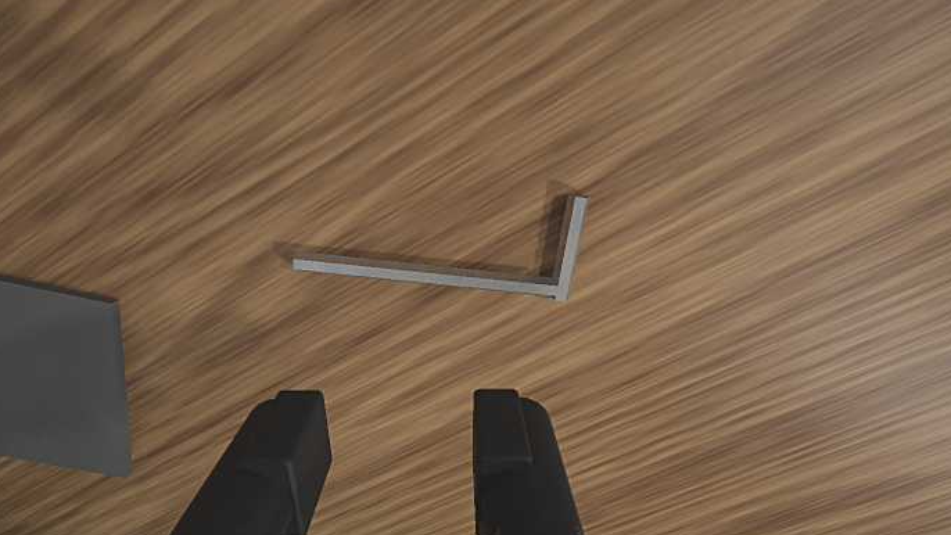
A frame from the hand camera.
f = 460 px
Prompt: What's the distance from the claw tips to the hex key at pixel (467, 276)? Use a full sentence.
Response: The Euclidean distance from the gripper fingertips to the hex key at pixel (467, 276) is 0.070 m.

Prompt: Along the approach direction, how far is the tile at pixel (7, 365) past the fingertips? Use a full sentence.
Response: Only counting the approach direction, the tile at pixel (7, 365) is forward of the fingertip plane by 0.077 m.

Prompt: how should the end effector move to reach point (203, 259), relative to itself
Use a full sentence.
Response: Expressed in the hand's own frame, the displacement to point (203, 259) is 0.072 m left, 0.006 m up and 0.078 m forward.

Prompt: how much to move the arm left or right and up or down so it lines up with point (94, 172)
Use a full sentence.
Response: Lining the jaws up with point (94, 172) requires a translation of 0.099 m left and 0.034 m up.

